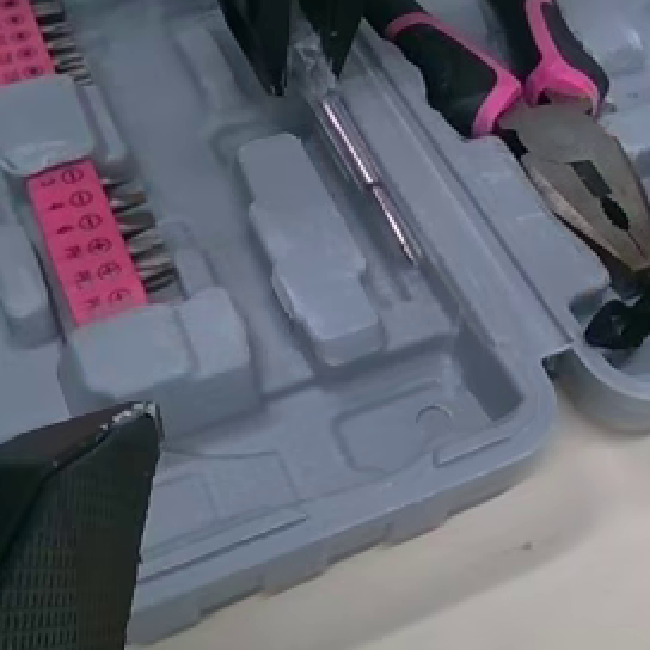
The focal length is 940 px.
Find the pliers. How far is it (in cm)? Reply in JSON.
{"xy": [543, 103], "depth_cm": 24.2}
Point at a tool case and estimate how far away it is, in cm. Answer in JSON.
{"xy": [347, 390], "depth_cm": 19.3}
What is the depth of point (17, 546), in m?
0.07
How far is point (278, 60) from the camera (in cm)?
22.4
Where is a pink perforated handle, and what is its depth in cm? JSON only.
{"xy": [92, 266], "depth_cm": 19.8}
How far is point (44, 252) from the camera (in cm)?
20.8
